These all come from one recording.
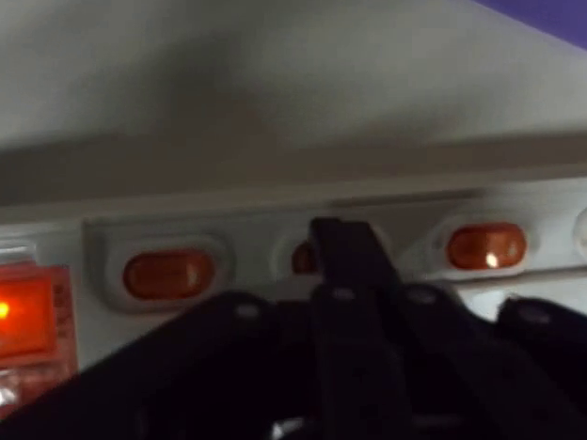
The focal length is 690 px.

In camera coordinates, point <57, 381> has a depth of 156 millimetres.
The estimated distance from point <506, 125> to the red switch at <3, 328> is 159 millimetres.
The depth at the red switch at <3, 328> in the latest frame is 151 millimetres.
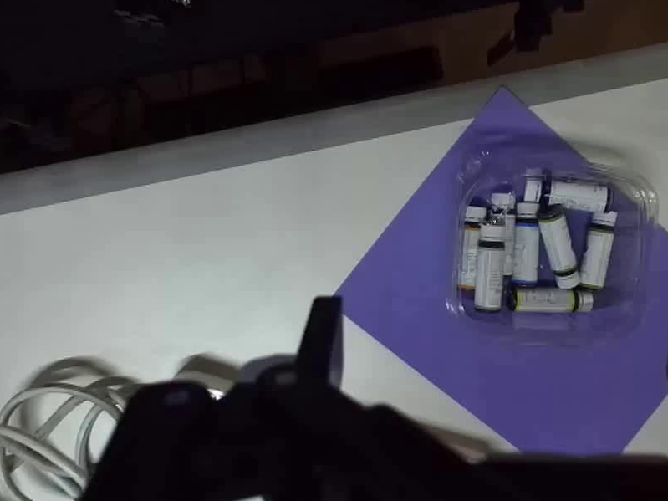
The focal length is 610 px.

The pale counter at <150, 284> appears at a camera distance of 566 millimetres.
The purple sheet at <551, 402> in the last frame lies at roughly 584 millimetres from the camera.
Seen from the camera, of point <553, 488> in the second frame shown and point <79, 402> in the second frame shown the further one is point <79, 402> in the second frame shown.
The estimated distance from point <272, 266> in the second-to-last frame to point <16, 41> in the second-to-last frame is 94 millimetres.
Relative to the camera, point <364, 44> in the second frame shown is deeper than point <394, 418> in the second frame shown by 1138 millimetres.
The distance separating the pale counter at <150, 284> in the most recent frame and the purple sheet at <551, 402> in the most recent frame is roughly 395 millimetres.
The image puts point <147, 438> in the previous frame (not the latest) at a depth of 96 millimetres.
